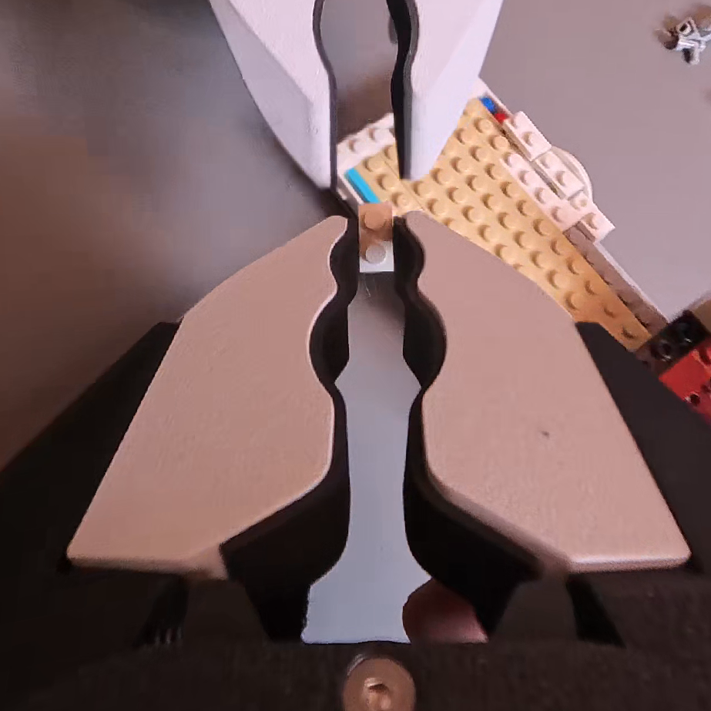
Q1. What distance separates the spot at column 221, row 176 from the camera?
A1. That's 21.4 cm.

Q2. How far away from the viewer does the spot at column 390, row 197 sit?
A2. Roughly 19.2 cm.

Q3. Checking: how far is the spot at column 544, row 206 from my camera right now?
A3. The spot at column 544, row 206 sits about 19.4 cm away.

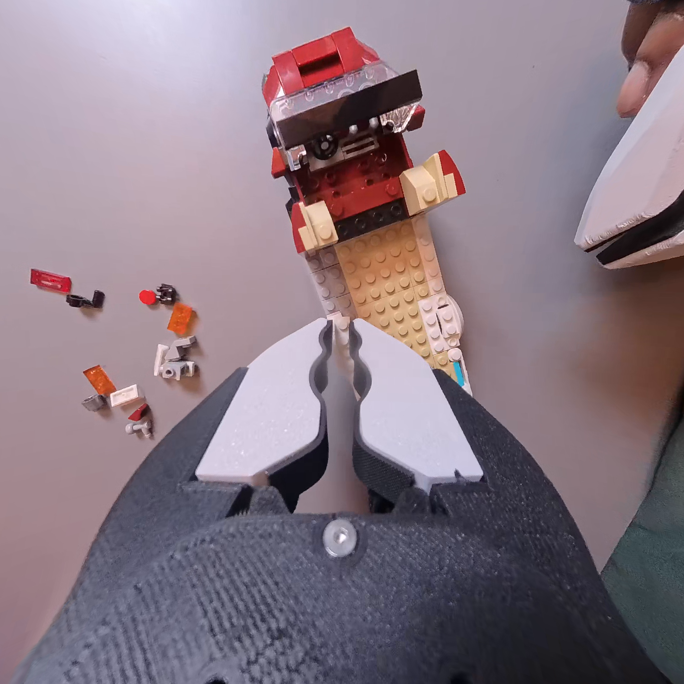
Q4. What distance separates the spot at column 61, row 410 from the camera?
A4. That's 17.0 cm.

Q5. How far away from the viewer does the spot at column 366, row 40 sit?
A5. Roughly 13.9 cm.

Q6. Checking: how far is the spot at column 69, row 502 from my camera right now?
A6. The spot at column 69, row 502 sits about 18.5 cm away.

